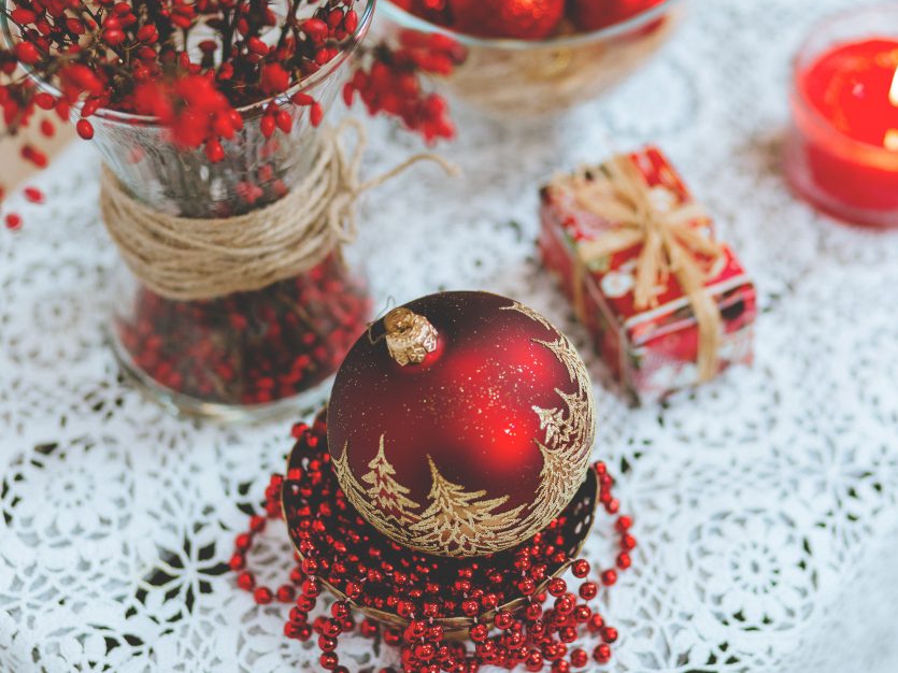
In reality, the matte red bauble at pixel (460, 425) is 3.0 in wide.
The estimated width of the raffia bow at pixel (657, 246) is 2.0 in.
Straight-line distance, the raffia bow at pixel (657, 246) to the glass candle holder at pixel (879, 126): 4.0 in.
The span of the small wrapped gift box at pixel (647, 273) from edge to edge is 2.1 in.
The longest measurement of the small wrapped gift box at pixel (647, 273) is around 3.3 in.
